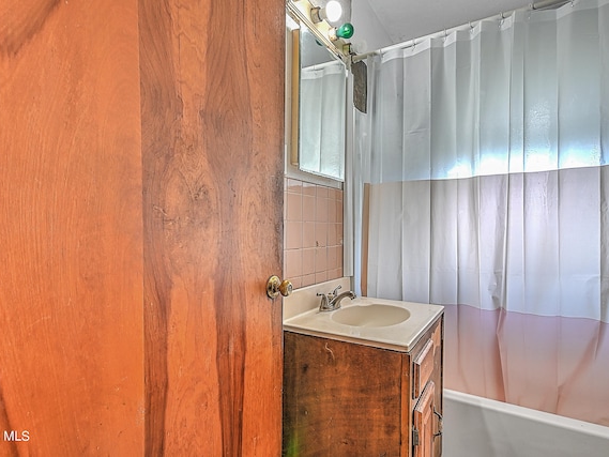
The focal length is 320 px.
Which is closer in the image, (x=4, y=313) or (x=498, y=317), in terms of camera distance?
(x=4, y=313)

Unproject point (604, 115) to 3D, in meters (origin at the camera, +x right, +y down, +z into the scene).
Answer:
(1.10, -0.42, 1.13)

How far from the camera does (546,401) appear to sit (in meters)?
1.26

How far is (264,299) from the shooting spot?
2.64ft

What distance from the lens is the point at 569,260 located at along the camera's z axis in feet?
3.91

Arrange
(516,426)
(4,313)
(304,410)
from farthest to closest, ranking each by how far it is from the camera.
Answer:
(516,426) > (304,410) > (4,313)

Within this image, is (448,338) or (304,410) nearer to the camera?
(304,410)

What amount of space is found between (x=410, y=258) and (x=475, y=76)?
2.83 feet

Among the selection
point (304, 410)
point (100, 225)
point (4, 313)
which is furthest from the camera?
point (304, 410)

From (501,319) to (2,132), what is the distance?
5.30ft

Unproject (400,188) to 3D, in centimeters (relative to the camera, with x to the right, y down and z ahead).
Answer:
(48, -20, 156)

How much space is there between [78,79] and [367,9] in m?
1.80

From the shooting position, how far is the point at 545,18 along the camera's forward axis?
4.10ft

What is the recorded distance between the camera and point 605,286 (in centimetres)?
114

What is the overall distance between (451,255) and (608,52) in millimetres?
935

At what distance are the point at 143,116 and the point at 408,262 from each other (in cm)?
131

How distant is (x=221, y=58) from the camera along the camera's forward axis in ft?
2.20

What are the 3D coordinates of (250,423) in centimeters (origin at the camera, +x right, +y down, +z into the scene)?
(-13, 47, 77)

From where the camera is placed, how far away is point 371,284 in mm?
1632

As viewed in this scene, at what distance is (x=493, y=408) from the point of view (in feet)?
4.31

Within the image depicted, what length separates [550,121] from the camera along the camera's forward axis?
1219mm

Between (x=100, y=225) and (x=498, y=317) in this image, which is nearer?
(x=100, y=225)

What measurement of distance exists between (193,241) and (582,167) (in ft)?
4.59
